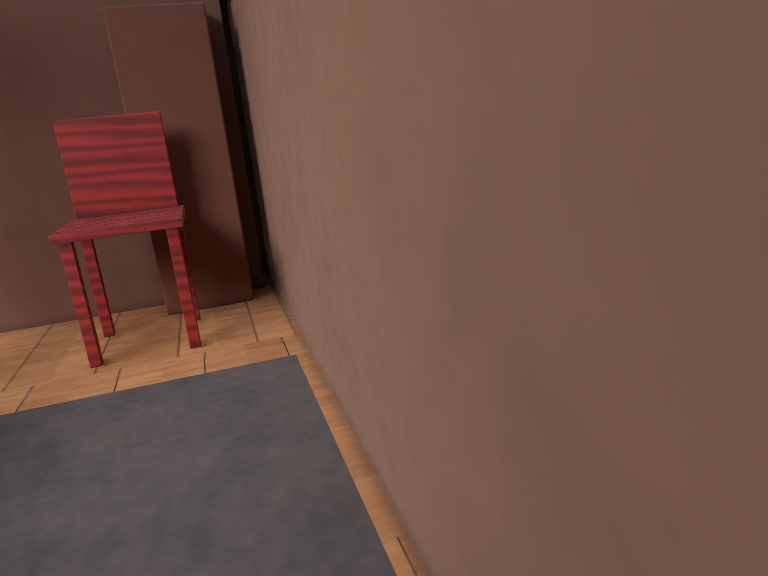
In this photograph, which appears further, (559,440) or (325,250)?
(325,250)

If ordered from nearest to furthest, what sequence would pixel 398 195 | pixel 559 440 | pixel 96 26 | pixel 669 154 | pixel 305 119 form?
pixel 669 154 < pixel 559 440 < pixel 398 195 < pixel 305 119 < pixel 96 26

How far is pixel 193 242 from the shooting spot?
2548 mm

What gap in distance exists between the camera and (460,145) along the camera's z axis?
22.88 inches

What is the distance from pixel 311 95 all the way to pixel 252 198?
185.1 cm

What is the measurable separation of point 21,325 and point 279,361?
1.410 metres

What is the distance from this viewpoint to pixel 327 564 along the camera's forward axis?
3.443ft

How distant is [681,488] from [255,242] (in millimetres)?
2611

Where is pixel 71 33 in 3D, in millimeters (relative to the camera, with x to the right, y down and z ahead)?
(-1271, -1035, 2401)

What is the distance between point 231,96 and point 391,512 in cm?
208.1

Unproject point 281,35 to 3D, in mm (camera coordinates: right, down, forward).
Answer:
(-255, -627, 1466)

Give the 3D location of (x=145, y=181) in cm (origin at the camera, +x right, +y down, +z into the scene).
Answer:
(-93.9, -41.9, 232.3)

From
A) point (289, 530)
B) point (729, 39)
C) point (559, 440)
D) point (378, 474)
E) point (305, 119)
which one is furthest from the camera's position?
point (305, 119)

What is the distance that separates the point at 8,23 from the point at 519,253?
8.629 ft

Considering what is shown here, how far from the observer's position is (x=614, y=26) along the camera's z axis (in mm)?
348

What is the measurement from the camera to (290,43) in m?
1.367

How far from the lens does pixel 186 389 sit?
1.828 meters

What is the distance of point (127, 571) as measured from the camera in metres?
1.082

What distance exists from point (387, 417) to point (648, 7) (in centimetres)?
87.3

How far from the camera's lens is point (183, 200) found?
2.495m

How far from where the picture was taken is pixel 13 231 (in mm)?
2512

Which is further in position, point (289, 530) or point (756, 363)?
point (289, 530)

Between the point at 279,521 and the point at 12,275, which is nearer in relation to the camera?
the point at 279,521
